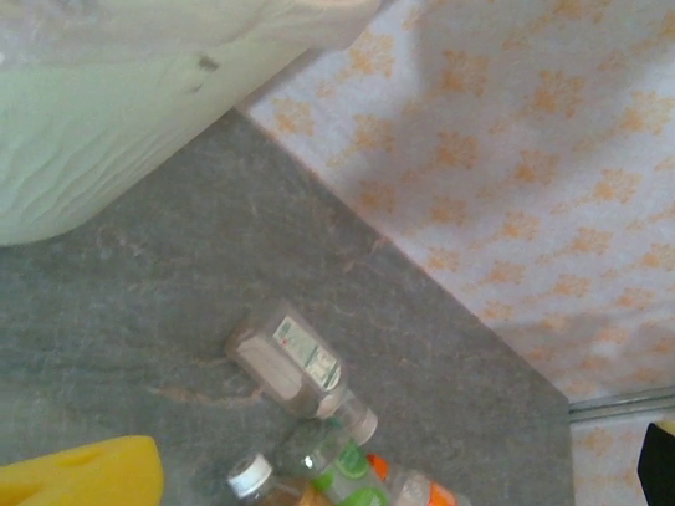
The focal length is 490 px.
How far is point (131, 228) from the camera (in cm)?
41.0
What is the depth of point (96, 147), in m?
0.235
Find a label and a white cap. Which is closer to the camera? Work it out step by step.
Label: pixel (293, 340), depth ≈ 42.6 cm
White cap: pixel (250, 474), depth ≈ 37.1 cm
Compare the depths: 37.1 < 42.6
Closer: white cap
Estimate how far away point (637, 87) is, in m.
0.467
